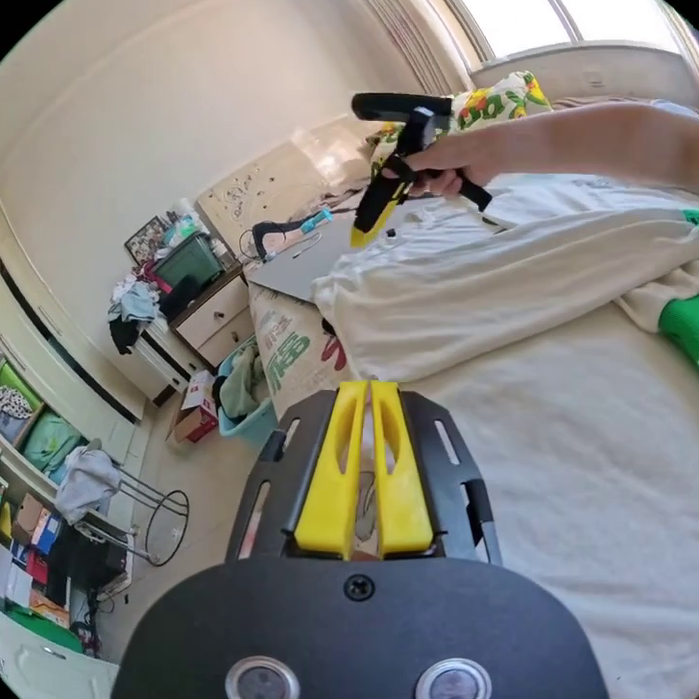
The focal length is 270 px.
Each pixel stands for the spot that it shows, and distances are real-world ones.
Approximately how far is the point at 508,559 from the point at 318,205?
210.6 centimetres

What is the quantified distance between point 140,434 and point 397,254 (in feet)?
8.587

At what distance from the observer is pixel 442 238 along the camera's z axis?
1.444ft

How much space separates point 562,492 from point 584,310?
15.0 centimetres

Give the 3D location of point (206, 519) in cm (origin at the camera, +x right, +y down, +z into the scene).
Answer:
(-67.2, 75.8, 97.8)

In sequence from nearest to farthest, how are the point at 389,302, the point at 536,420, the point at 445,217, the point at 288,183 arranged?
the point at 536,420
the point at 389,302
the point at 445,217
the point at 288,183

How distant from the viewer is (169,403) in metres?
2.304

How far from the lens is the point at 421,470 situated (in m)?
0.074

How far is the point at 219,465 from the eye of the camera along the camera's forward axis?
1.222 m

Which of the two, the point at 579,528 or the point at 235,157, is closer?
the point at 579,528

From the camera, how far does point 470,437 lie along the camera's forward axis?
0.171 m

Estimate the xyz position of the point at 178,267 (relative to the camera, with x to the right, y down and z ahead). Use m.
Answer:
(-1.254, -0.619, 1.714)

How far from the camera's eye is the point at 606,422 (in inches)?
4.47

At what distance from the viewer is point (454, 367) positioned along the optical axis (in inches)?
8.74

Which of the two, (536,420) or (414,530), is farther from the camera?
(536,420)

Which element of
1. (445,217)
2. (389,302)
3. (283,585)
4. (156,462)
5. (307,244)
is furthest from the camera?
(156,462)

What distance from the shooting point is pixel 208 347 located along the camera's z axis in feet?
5.828

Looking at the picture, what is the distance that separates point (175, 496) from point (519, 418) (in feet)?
5.694

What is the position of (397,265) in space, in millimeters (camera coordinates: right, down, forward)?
(75, -137, 421)

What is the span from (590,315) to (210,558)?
1.335 metres

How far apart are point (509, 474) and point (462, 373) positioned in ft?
0.314

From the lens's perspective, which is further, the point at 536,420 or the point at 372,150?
the point at 372,150

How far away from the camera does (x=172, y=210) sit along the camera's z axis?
1774 mm
